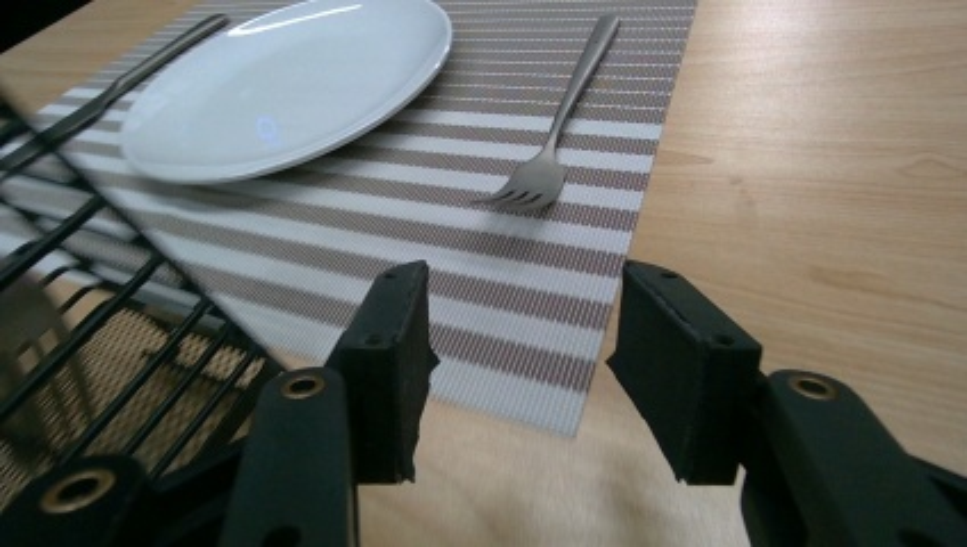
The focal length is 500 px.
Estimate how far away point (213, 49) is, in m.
0.341
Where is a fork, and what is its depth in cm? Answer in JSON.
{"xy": [532, 188], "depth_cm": 21.0}
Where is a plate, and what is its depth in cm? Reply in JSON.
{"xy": [304, 76], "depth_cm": 31.4}
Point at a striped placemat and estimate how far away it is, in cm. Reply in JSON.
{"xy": [283, 240], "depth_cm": 22.1}
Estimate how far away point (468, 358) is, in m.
0.165
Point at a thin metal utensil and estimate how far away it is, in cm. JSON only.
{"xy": [69, 128], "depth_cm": 33.4}
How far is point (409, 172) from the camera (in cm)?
23.5
